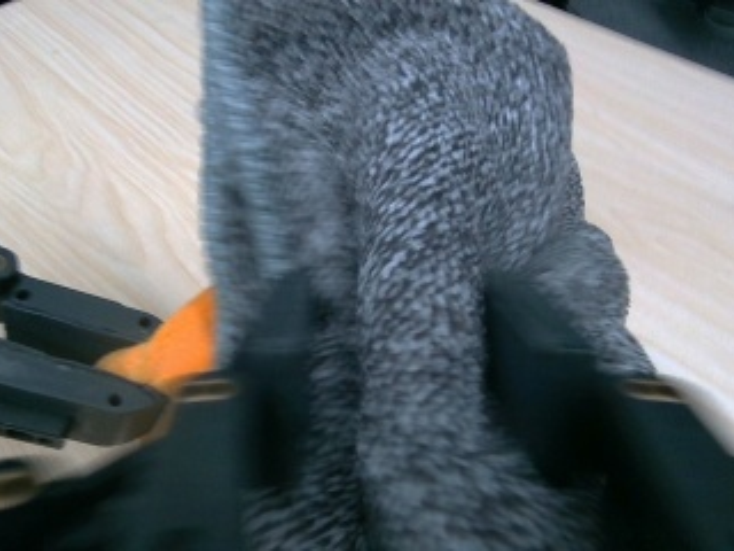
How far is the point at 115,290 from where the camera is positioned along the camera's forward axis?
0.235 m

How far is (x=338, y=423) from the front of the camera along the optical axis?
0.269ft

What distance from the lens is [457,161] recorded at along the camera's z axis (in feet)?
0.283

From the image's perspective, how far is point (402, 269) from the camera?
81 millimetres

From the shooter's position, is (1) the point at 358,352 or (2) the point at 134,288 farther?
(2) the point at 134,288

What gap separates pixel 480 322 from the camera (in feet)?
0.271

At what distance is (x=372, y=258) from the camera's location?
84 mm

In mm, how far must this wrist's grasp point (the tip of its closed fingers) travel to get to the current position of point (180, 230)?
180

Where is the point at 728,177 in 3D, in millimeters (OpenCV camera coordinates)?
(208, -56, 290)

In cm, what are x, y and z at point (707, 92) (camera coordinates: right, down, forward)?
(22.7, -12.2, 33.6)

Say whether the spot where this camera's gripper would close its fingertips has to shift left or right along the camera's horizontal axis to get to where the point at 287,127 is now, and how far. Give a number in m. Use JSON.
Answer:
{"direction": "left", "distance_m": 0.021}

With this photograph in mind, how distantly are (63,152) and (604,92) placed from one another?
342 mm

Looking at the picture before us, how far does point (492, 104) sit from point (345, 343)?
51mm

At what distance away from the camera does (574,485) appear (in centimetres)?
7.0

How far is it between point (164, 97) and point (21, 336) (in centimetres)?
24.4

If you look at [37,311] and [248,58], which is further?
[37,311]

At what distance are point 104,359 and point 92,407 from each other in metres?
0.018

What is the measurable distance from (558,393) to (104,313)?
0.103 metres

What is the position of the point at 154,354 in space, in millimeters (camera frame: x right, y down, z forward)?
(-43, 16, 99)

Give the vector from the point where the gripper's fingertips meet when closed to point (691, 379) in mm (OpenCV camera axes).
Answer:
(134, 39, 105)

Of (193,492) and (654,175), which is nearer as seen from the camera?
(193,492)

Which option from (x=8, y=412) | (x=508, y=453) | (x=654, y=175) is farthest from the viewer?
(x=654, y=175)

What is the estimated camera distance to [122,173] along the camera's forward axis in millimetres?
279

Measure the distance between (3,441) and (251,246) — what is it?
0.177 meters

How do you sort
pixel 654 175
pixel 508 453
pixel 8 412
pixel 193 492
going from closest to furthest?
pixel 193 492
pixel 508 453
pixel 8 412
pixel 654 175

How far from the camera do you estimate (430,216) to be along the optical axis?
83 millimetres

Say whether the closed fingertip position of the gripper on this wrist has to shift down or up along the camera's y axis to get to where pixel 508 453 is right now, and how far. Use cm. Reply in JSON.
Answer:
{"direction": "down", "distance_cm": 2.0}
